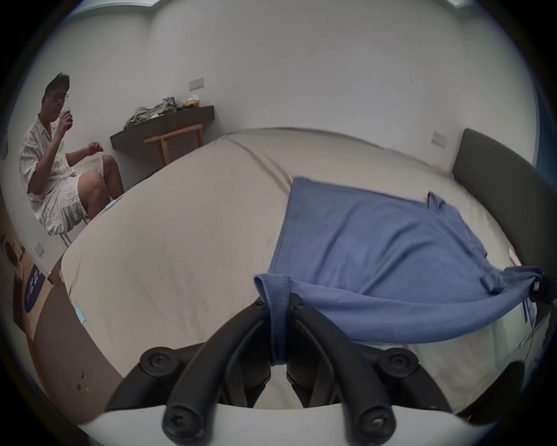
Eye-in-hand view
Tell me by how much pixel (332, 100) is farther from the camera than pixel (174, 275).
Around 29.3 inches.
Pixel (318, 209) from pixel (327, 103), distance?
Around 43.9 inches.
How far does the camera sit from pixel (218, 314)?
Around 7.5 inches.
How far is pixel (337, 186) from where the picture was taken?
Around 18.1 inches.
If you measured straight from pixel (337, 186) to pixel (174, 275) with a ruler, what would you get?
Around 18.0 inches.
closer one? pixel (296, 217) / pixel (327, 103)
Pixel (296, 217).
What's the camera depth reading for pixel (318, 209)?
Around 14.4 inches.
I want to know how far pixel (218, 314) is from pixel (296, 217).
Around 9.3 inches.
